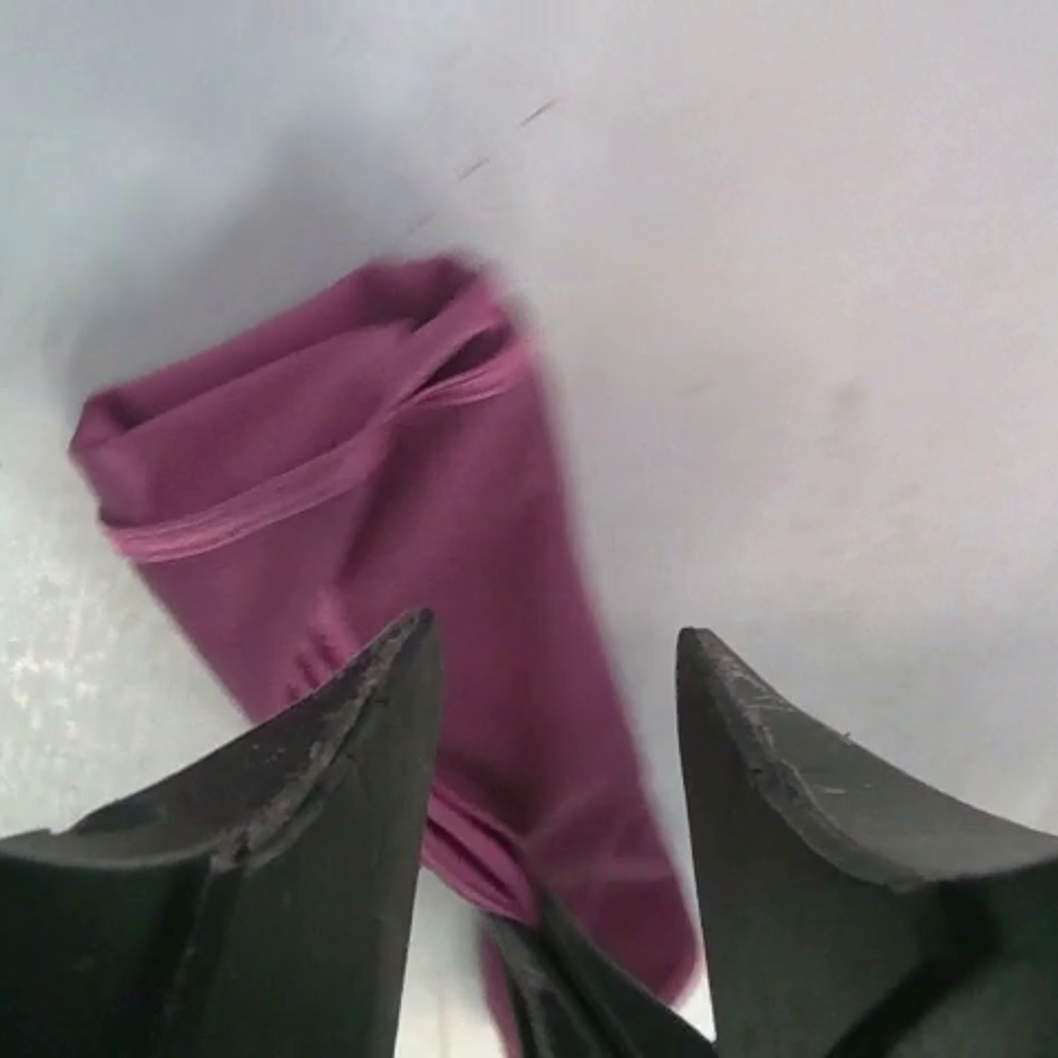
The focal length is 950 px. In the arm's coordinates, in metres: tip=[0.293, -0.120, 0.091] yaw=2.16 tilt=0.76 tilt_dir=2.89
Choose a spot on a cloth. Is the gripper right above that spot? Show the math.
Cloth: at (322, 468)
Where the gripper would land: (382, 520)
Gap right in the picture ≈ -0.013 m
Gap up in the picture ≈ 0.015 m
Picture right, in the arm's axes = (cos(yaw), sin(yaw)) = (cos(2.16), sin(2.16)) = (-0.556, 0.831)
Picture up, in the arm's axes = (-sin(yaw), cos(yaw)) = (-0.831, -0.556)
Move = gap right × picture right + gap up × picture up = -0.013 × (-0.556, 0.831) + 0.015 × (-0.831, -0.556) = (-0.005, -0.019) m
New position = tip + move = (0.293, -0.120) + (-0.005, -0.019) = (0.288, -0.139) m
Length of the move = √((-0.005)² + (-0.019)²) = 0.01965 m
Lined up (within 0.02 m)? 0.01965 < 0.02, so yes
